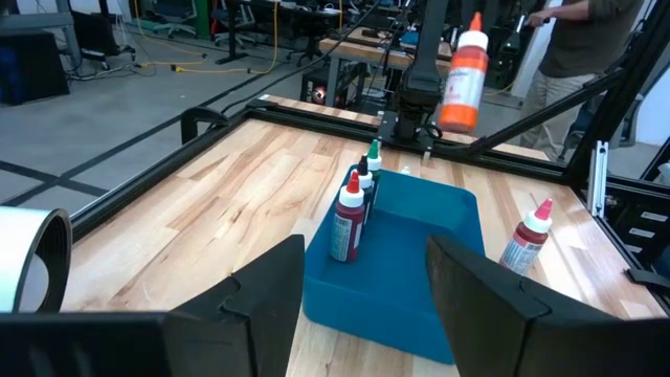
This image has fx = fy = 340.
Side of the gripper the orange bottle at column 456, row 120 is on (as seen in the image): right
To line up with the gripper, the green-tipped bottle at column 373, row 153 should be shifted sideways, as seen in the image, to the left.
